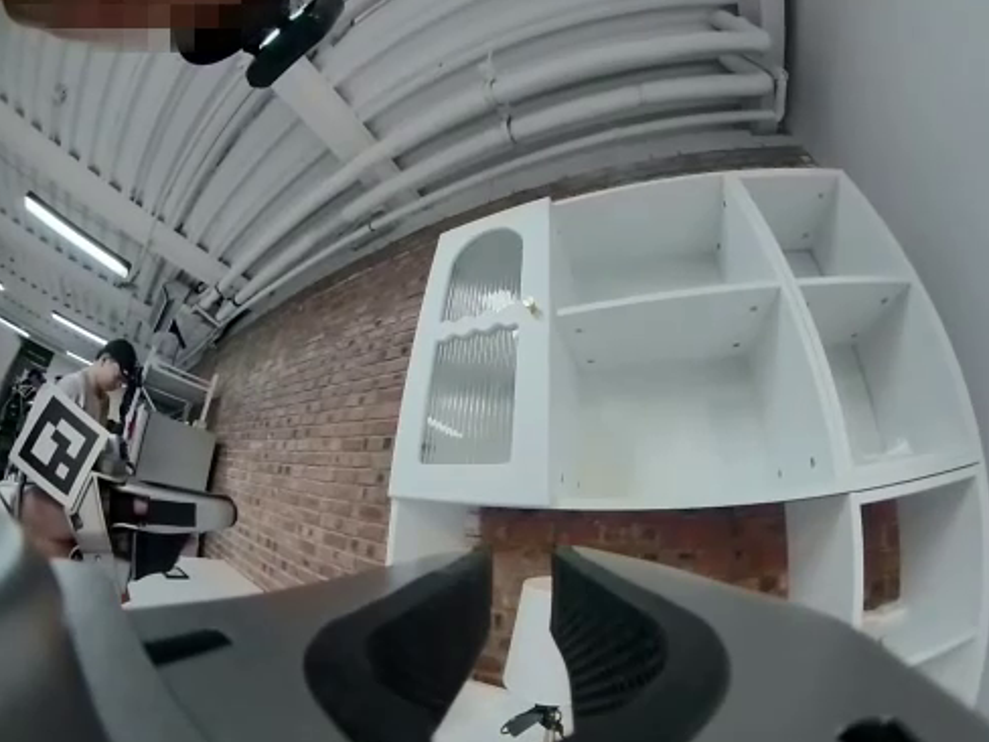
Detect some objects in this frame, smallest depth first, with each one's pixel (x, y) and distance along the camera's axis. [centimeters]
white cabinet: [475, 412], 51.1 cm
white cabinet: [686, 372], 64.5 cm

